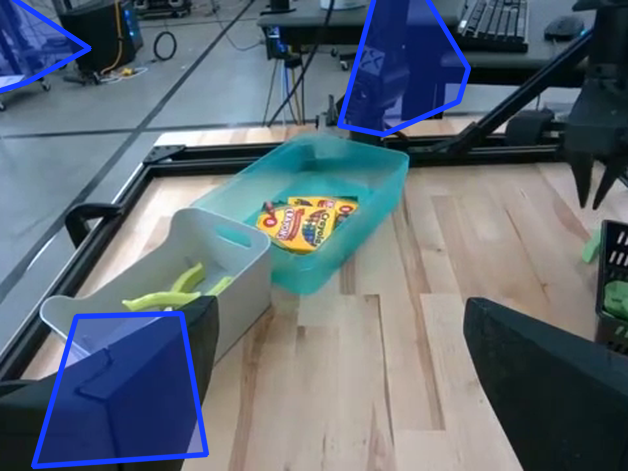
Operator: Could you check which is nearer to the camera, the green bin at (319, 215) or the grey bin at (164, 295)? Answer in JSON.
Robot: {"result": "grey bin"}
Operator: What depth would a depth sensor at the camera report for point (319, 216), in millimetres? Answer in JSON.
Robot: {"result_mm": 547}
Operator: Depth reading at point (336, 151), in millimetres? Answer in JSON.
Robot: {"result_mm": 661}
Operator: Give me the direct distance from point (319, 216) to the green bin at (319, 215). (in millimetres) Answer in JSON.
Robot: {"result_mm": 3}
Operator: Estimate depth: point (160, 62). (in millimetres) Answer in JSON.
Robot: {"result_mm": 4164}
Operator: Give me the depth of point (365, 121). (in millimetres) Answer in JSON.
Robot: {"result_mm": 637}
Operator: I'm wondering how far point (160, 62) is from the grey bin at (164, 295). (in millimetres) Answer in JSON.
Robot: {"result_mm": 4364}
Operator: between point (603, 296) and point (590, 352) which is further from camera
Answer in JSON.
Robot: {"result": "point (603, 296)"}
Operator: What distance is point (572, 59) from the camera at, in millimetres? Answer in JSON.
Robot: {"result_mm": 584}
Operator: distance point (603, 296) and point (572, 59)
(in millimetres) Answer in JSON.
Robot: {"result_mm": 356}
